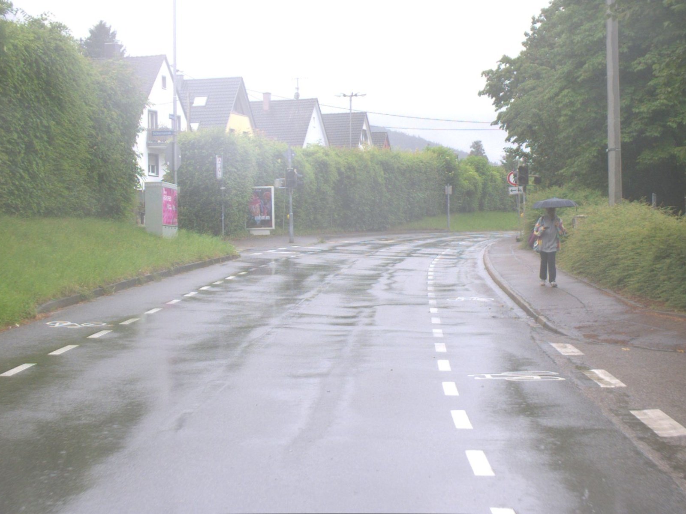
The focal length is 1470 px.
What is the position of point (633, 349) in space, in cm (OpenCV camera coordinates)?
(336, 107, 1699)

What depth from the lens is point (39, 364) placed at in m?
14.7

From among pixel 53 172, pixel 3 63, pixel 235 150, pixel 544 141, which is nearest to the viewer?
pixel 3 63

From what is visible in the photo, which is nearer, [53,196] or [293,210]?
[53,196]

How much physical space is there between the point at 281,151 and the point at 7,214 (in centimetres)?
3592

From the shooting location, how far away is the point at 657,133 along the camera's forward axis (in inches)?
1833

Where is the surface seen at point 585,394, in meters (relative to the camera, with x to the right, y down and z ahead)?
(2.12, 1.19, 12.84)

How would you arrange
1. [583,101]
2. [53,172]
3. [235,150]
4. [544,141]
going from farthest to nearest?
[544,141], [235,150], [583,101], [53,172]

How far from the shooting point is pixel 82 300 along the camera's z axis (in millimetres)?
23173

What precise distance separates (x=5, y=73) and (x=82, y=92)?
573 centimetres

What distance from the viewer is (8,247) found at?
1045 inches

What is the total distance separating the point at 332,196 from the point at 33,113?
45.8 m

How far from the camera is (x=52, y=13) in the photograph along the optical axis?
34.5 metres

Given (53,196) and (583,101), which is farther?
(583,101)

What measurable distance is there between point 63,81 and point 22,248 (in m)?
7.94

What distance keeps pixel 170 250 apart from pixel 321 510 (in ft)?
87.9

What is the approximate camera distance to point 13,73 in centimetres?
3006

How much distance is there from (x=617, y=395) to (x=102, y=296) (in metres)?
13.2

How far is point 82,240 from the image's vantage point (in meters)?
30.9

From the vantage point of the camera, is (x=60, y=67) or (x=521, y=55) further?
(x=521, y=55)

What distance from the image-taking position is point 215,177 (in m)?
58.0

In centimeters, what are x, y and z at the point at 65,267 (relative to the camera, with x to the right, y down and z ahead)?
(-485, 18, 2572)

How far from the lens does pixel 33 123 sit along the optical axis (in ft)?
105
